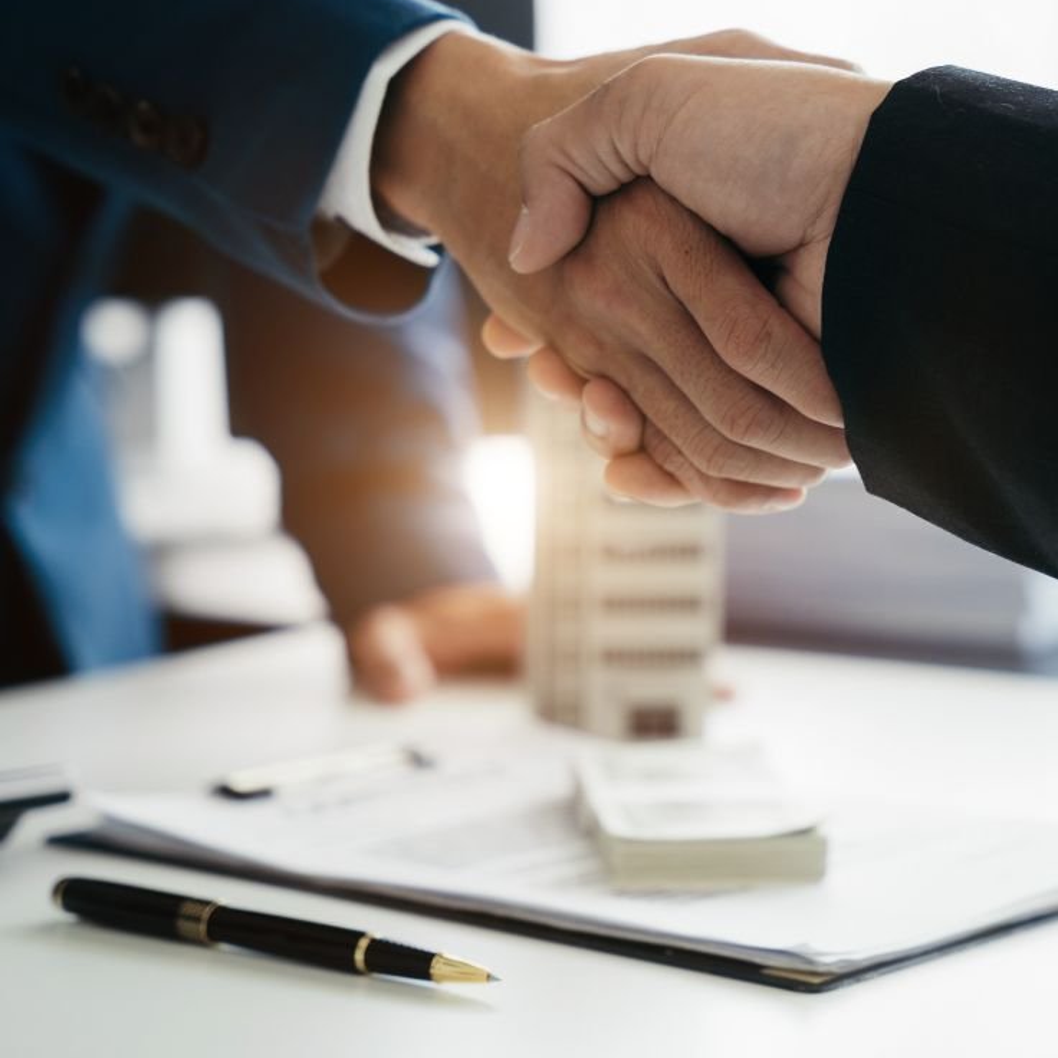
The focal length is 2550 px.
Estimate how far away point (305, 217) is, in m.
0.94
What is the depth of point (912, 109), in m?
0.75
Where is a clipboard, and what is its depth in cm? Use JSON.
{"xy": [621, 945], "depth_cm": 72.9}
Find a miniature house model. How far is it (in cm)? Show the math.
Position in the image: (618, 595)
Opposite edges: (568, 410), (654, 738)
Apparent size = √((654 - 568)² + (738 - 410)²) = 339 px
Actual size ≈ 13.6 cm
Distance = focal length · actual size / apparent size = 2550 · 13.6 / 339 = 102.3 cm
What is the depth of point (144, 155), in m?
0.99
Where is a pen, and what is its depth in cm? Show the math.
Position in the image: (255, 932)
Opposite edges: (52, 891), (498, 981)
Apparent size = √((498 - 52)² + (981 - 891)²) = 455 px
Actual size ≈ 12.8 cm
Distance = focal length · actual size / apparent size = 2550 · 12.8 / 455 = 71.7 cm
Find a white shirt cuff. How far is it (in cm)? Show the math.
Position in the image: (358, 150)
Opposite edges: (361, 232), (400, 38)
Apparent size = √((400 - 361)² + (232 - 38)²) = 198 px
Actual size ≈ 7.3 cm
Distance = focal length · actual size / apparent size = 2550 · 7.3 / 198 = 94.0 cm
